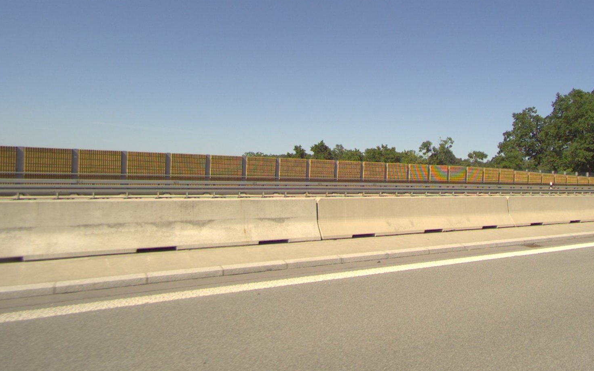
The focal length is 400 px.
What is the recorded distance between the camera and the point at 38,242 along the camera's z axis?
5.94 meters

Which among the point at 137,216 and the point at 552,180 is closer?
the point at 137,216

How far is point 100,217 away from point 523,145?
58.6 metres

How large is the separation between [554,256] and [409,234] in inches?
107

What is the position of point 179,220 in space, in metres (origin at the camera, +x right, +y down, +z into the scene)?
(-1.96, 0.55, 6.87)

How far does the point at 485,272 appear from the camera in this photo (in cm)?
587

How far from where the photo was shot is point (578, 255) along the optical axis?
718cm

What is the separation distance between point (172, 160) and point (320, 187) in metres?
8.09

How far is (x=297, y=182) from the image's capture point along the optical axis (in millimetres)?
24076

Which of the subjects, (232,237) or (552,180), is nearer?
(232,237)

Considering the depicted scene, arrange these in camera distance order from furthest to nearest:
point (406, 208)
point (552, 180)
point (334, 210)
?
point (552, 180), point (406, 208), point (334, 210)

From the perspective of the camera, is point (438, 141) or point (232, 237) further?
point (438, 141)

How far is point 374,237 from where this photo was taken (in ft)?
26.1

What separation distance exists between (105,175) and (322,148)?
36493mm

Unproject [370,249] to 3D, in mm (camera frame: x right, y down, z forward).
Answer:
(1333, 1112, 7137)

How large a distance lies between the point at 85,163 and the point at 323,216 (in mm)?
15355

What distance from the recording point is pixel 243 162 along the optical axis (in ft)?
74.2

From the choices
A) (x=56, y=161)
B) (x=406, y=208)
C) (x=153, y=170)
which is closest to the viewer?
(x=406, y=208)

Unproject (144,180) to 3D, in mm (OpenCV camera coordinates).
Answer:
(-7462, -240, 20332)

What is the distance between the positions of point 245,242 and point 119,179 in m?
13.8

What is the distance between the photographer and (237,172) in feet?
73.6

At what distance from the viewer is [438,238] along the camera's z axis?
322 inches

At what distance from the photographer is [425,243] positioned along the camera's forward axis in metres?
7.79
